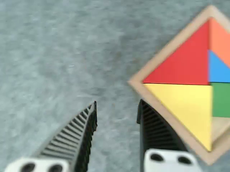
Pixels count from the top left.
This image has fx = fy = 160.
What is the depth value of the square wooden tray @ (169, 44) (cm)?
Its depth is about 15.3 cm.
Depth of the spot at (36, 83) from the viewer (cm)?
Around 16.6 cm.
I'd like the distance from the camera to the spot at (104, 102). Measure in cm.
Somewhere near 16.7 cm.
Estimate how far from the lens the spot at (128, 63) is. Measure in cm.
Estimated at 15.6 cm.
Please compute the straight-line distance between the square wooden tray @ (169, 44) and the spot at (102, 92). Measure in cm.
~7.8 cm
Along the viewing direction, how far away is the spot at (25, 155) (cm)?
It's about 18.0 cm away.
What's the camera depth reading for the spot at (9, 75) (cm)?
Roughly 16.6 cm from the viewpoint.
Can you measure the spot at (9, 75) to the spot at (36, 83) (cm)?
About 2.7 cm apart.
